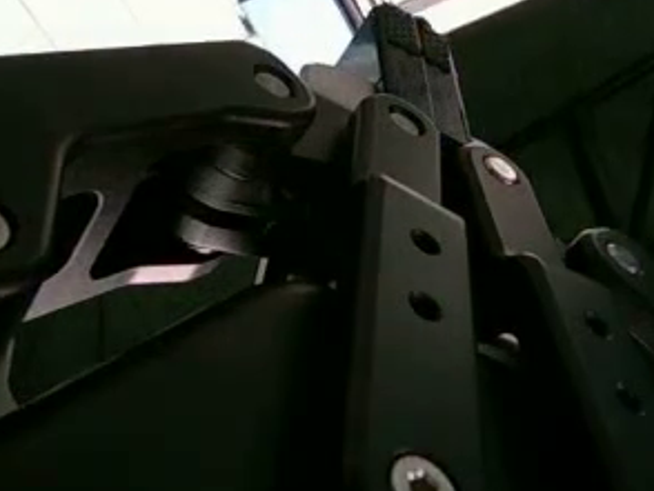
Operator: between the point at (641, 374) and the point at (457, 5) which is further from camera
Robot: point at (457, 5)
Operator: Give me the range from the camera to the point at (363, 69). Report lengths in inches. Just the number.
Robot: 5.8
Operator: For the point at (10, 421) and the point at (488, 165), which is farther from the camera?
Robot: point at (488, 165)
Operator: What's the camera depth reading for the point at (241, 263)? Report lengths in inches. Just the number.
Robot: 4.6
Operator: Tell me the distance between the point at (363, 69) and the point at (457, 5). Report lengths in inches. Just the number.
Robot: 9.0
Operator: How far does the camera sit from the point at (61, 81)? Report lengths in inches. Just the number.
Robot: 3.6
